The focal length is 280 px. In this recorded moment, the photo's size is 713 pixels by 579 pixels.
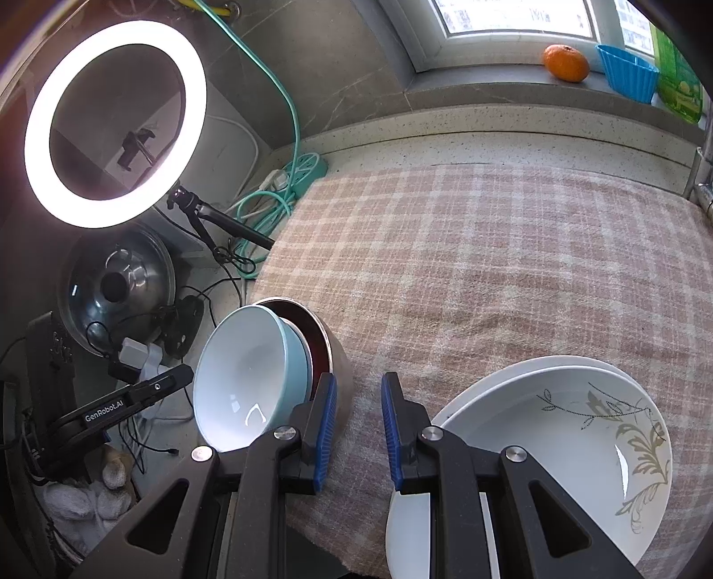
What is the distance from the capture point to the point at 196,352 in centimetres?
41.7

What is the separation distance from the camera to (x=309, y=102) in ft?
1.33

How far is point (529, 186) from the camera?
23.1 centimetres

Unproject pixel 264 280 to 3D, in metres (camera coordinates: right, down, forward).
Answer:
(-0.124, -0.039, 0.346)

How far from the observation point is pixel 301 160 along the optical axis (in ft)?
1.60

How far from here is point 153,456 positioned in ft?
1.20

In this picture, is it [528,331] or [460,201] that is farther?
[460,201]

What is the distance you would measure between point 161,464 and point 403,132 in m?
0.74

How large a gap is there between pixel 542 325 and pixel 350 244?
0.21 metres

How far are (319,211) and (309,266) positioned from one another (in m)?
0.10

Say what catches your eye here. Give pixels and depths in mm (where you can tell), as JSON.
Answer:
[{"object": "ring light", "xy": [113, 120]}, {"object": "steel bowl", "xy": [334, 352], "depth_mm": 179}, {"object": "blue cup", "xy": [628, 74]}]

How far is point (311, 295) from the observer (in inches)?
11.67

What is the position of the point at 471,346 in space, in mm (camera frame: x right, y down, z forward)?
(88, 28, 199)

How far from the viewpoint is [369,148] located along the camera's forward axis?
45.0cm

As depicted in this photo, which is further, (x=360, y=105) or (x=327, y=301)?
(x=360, y=105)

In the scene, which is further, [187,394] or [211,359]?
[187,394]

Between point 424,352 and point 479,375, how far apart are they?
0.05 meters

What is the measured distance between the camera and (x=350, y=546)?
0.17 m
